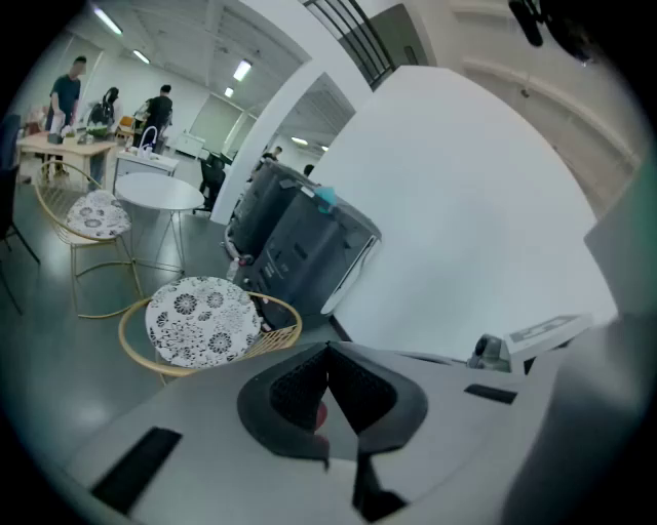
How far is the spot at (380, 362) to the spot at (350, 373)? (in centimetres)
2.0 cm
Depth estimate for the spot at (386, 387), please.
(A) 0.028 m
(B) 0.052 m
B
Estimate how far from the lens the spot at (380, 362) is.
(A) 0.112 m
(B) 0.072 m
B
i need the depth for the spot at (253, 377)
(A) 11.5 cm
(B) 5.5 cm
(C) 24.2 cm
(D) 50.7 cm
B
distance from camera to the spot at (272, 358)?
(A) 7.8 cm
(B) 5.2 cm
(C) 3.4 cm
A
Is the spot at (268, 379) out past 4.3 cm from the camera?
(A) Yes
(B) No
A
